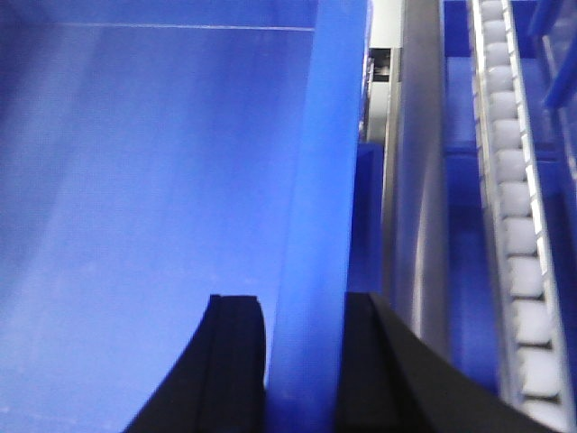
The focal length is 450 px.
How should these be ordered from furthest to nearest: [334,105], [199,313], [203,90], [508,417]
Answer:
[203,90], [199,313], [334,105], [508,417]

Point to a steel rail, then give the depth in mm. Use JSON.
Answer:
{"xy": [419, 180], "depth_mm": 360}

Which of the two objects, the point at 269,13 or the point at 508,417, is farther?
the point at 269,13

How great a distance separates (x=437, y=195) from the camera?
35.7 cm

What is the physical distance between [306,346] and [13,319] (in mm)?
255

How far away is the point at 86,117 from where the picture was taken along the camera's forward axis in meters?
0.318

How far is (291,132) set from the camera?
0.982 ft

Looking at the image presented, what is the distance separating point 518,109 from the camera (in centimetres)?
42.7

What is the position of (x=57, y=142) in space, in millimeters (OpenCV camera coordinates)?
(-165, -40, 315)

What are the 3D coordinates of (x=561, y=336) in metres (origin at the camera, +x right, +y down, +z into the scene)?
(0.188, 0.097, 0.311)

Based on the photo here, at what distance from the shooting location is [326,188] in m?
0.120

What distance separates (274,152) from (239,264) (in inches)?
3.10

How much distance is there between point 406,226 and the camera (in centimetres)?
34.2

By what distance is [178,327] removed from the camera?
0.846 feet

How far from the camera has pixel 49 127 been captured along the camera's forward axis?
0.321 meters

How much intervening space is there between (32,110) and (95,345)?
18.4 centimetres

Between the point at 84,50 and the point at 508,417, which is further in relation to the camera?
the point at 84,50

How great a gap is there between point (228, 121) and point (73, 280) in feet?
0.466
